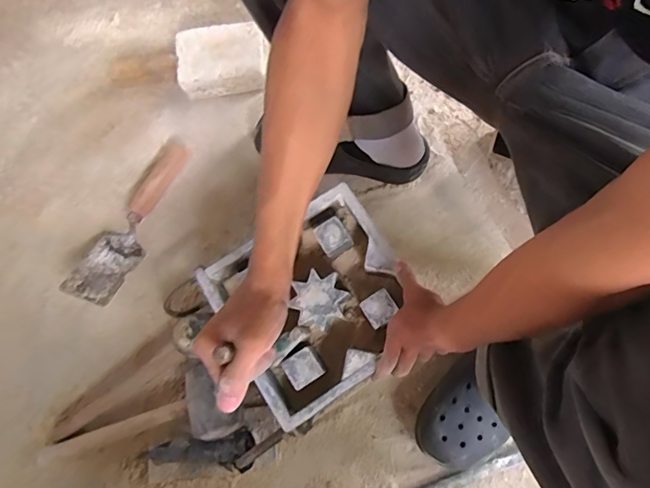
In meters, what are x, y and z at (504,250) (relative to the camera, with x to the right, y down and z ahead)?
(0.289, 0.010, 0.672)

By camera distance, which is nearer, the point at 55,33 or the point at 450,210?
the point at 450,210

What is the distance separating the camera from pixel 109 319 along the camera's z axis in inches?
28.43

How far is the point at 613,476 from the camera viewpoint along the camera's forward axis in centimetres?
18.3

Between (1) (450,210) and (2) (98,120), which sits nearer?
(1) (450,210)

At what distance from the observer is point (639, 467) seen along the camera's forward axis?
0.171m

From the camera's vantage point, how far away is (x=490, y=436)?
55.7 centimetres

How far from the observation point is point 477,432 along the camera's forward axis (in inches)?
22.00

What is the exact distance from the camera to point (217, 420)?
0.602m

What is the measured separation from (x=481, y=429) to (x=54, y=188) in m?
0.755

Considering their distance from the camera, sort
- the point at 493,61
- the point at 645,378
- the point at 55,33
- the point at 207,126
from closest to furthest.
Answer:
the point at 645,378, the point at 493,61, the point at 207,126, the point at 55,33

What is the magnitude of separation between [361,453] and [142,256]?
449mm

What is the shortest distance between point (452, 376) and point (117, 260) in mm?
529

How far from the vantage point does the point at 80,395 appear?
707 millimetres

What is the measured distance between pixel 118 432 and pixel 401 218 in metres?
0.519

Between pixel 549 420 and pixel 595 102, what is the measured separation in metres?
0.252

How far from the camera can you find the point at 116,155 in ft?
2.560

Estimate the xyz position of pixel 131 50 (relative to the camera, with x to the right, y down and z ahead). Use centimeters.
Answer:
(-33.4, -34.1, 83.0)

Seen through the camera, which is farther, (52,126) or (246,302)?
(52,126)

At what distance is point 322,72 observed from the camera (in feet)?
1.270

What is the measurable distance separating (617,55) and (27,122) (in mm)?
894

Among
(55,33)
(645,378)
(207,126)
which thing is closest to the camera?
(645,378)

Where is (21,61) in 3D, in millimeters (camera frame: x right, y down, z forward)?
(-527, -323, 860)
